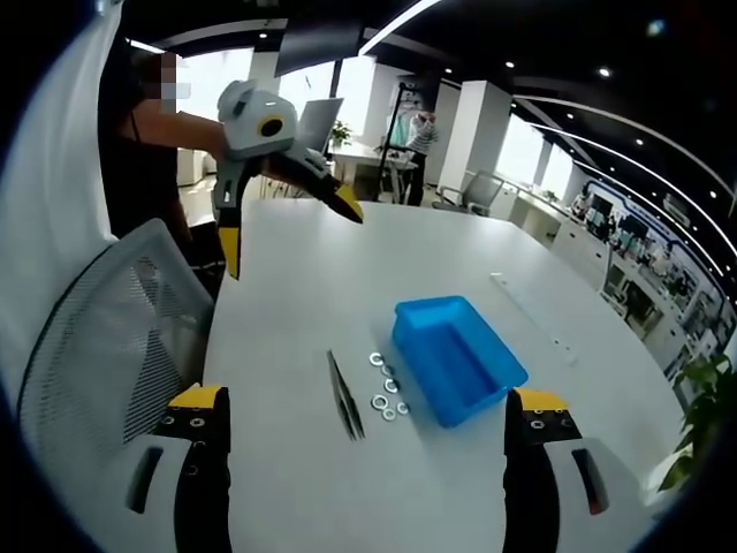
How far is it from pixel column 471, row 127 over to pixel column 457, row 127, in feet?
1.2
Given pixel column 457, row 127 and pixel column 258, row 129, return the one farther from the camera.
pixel column 457, row 127
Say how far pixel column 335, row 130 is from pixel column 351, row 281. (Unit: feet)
10.1
